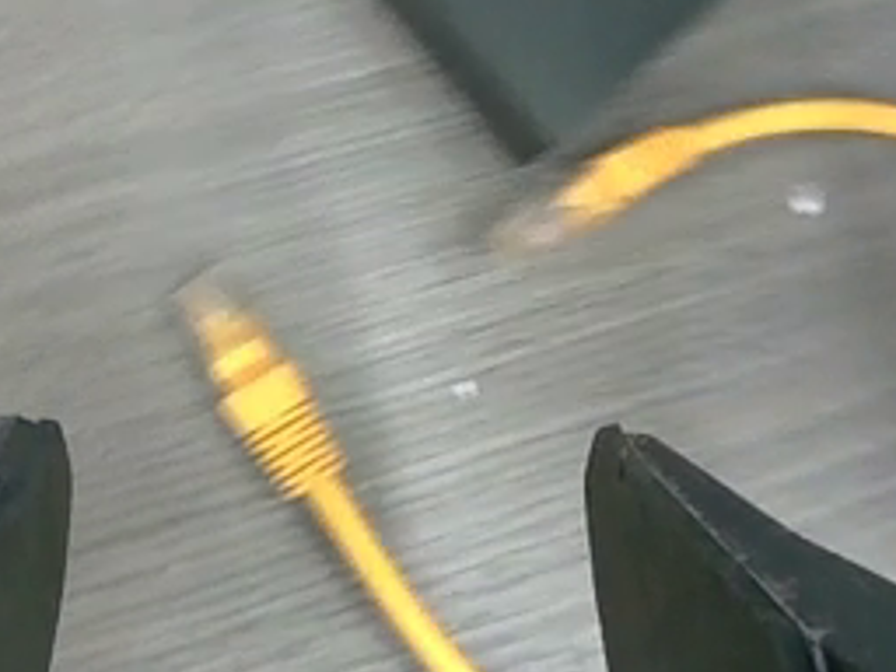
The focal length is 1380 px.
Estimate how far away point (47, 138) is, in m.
0.253
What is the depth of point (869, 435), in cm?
27.6
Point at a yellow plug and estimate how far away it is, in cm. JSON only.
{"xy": [271, 414], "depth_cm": 24.5}
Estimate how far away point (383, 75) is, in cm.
26.5
